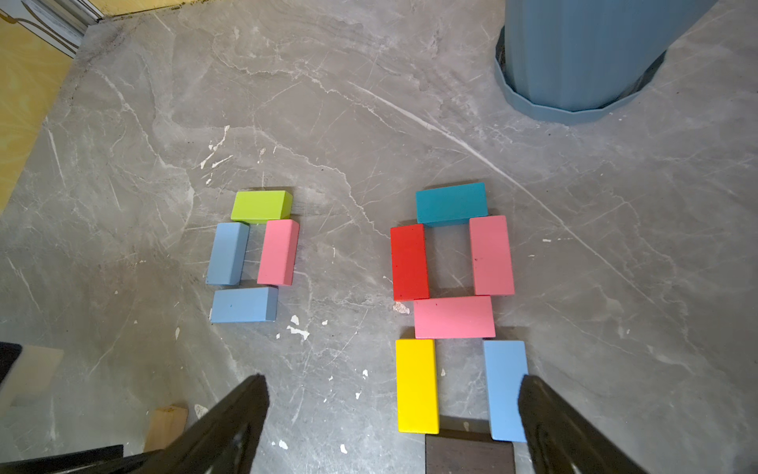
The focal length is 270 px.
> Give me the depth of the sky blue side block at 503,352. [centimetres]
Approximately 19.3 centimetres
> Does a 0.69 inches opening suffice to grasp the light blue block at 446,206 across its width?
No
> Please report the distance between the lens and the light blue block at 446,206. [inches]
Approximately 9.1 inches
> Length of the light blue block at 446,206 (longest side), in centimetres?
Approximately 5.8 centimetres
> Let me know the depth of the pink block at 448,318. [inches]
Approximately 8.2 inches
